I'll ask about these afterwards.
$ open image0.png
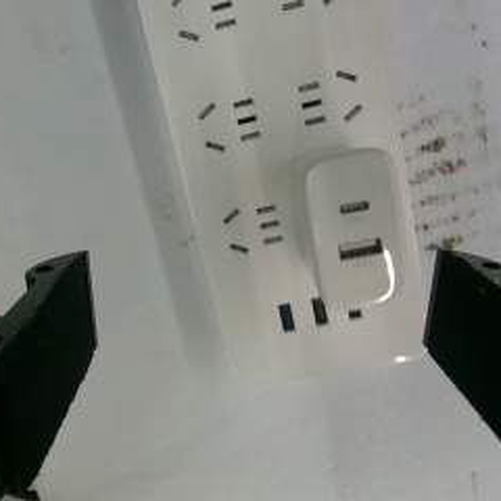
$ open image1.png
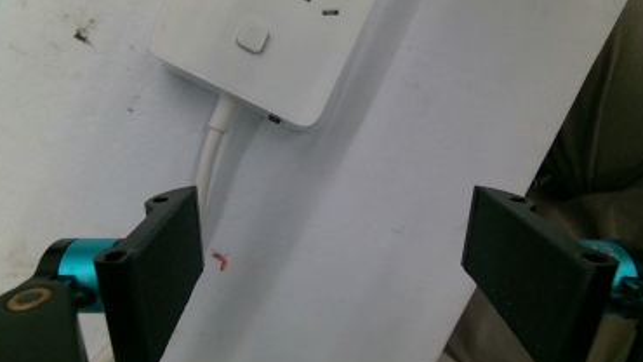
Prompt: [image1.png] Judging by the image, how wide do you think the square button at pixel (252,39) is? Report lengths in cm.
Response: 1.3 cm

